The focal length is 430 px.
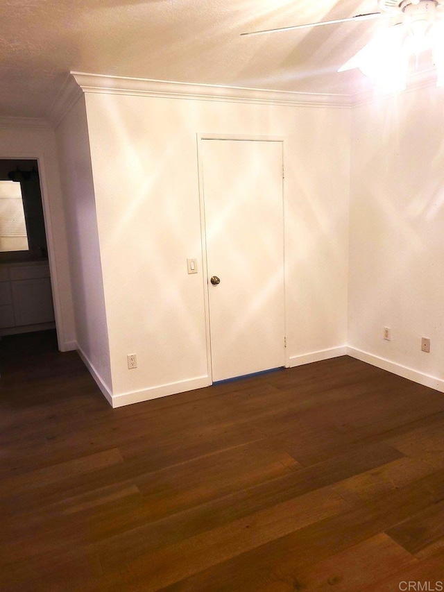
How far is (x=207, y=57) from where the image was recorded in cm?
262

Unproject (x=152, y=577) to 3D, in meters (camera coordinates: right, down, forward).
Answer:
(-0.28, 1.13, 1.72)

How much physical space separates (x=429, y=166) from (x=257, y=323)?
1802 mm

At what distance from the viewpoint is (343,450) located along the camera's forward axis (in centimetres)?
257

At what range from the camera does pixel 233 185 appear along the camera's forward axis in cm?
345

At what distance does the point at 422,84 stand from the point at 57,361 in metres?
4.09

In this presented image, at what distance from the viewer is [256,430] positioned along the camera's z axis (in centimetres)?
284

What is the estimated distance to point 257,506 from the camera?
2105mm

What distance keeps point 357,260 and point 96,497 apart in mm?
2928

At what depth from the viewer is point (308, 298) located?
3949 mm

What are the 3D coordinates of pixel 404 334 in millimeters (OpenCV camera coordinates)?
(1517, 322, 3557)

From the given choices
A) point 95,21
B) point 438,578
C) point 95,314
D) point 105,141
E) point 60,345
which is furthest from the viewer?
point 60,345

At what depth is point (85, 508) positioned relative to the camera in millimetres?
2160

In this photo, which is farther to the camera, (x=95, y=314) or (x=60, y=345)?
(x=60, y=345)

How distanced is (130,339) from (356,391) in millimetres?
1803

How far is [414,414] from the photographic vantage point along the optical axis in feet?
9.68

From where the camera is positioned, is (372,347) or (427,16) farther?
(372,347)

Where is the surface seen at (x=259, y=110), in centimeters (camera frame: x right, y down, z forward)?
(30, -150, 348)

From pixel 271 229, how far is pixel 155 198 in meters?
1.04

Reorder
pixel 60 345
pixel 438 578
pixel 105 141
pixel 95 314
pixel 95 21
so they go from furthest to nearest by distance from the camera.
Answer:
pixel 60 345 → pixel 95 314 → pixel 105 141 → pixel 95 21 → pixel 438 578

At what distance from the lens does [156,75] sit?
293 centimetres

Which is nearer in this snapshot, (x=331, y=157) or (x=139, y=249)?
(x=139, y=249)

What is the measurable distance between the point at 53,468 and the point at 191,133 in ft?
8.15
